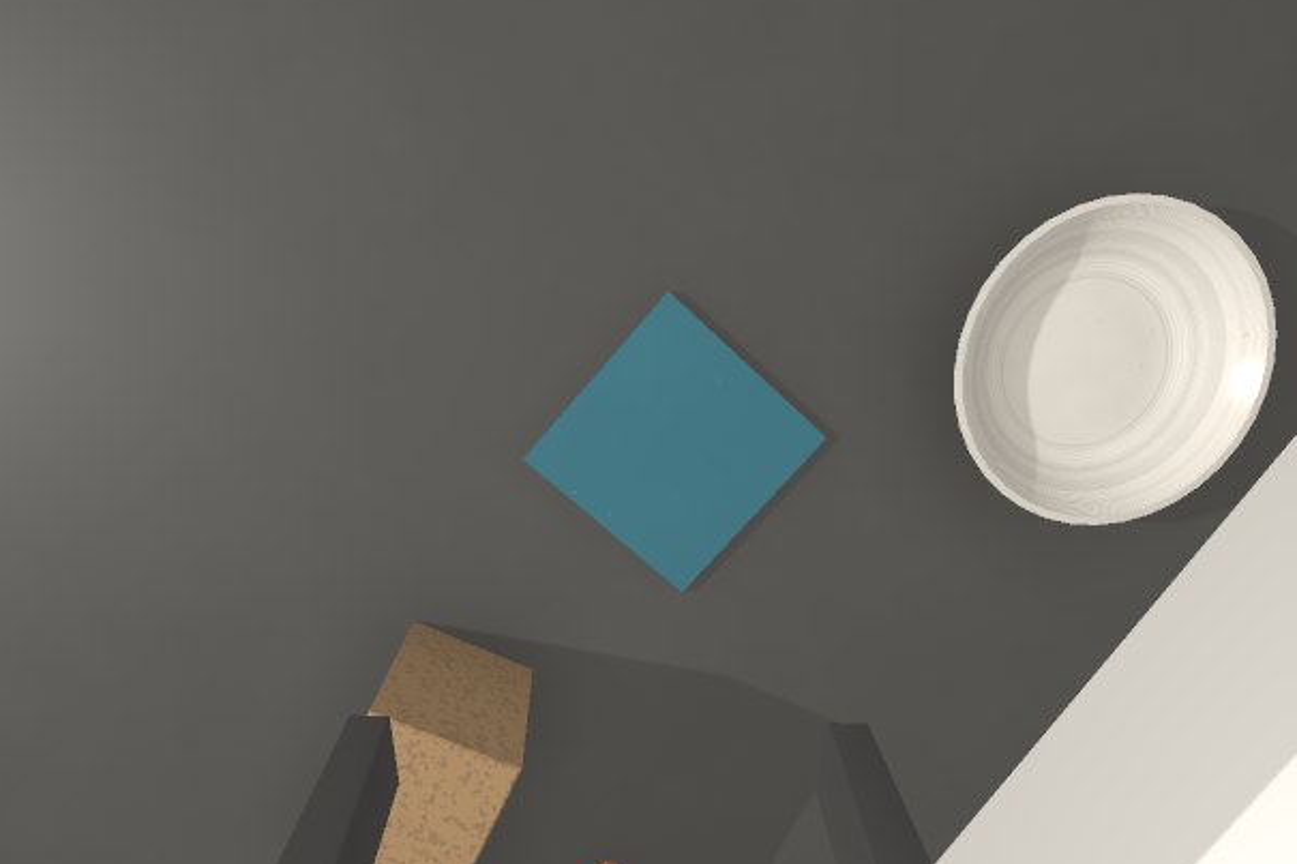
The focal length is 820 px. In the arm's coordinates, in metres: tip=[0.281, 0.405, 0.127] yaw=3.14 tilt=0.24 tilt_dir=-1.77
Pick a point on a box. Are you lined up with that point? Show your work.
Box: at (436, 807)
Where the gripper would land: (587, 491)
Gap right in the image ≈ -0.051 m
Gap up in the image ≈ -0.090 m
Image right, in the arm's axes = (cos(yaw), sin(yaw)) = (cos(3.14), sin(3.14)) = (-1.000, 0.002)
Image up, in the arm's axes = (-sin(yaw), cos(yaw)) = (-0.002, -1.000)
Move = gap right × image right + gap up × image up = -0.051 × (-1.000, 0.002) + (-0.090) × (-0.002, -1.000) = (0.051, 0.090) m
New position = tip + move = (0.281, 0.405) + (0.051, 0.090) = (0.332, 0.495) m
Distance to move = √(0.051² + 0.090²) = 0.103 m
Lined up (within 0.02 m)? 0.103 ≥ 0.02, so no
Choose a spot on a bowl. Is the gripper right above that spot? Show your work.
Bowl: at (1115, 359)
Where the gripper would land: (587, 491)
Gap right in the image ≈ 0.204 m
Gap up in the image ≈ 0.053 m
Image right, in the arm's axes = (cos(yaw), sin(yaw)) = (cos(3.14), sin(3.14)) = (-1.000, 0.002)
Image up, in the arm's axes = (-sin(yaw), cos(yaw)) = (-0.002, -1.000)
Move = gap right × image right + gap up × image up = 0.204 × (-1.000, 0.002) + 0.053 × (-0.002, -1.000) = (-0.204, -0.053) m
New position = tip + move = (0.281, 0.405) + (-0.204, -0.053) = (0.077, 0.352) m
Distance to move = √((-0.204)² + (-0.053)²) = 0.211 m
Lined up (within 0.02 m)? 0.211 ≥ 0.02, so no
